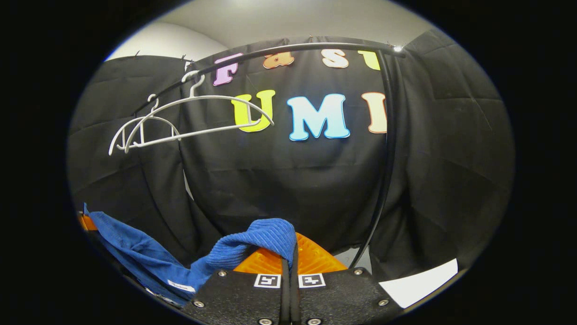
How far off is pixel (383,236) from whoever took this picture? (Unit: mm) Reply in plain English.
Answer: The z-distance from the camera to pixel (383,236) is 957 mm.
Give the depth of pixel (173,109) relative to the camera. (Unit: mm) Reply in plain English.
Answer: Pixel (173,109) lies at roughly 920 mm from the camera.
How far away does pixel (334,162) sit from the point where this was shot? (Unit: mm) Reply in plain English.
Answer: The camera's distance to pixel (334,162) comes out to 885 mm.
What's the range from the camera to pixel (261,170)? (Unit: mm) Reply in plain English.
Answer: From the look of it, pixel (261,170) is 975 mm from the camera.
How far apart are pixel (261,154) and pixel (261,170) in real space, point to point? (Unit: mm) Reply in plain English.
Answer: Pixel (261,154) and pixel (261,170) are 119 mm apart.
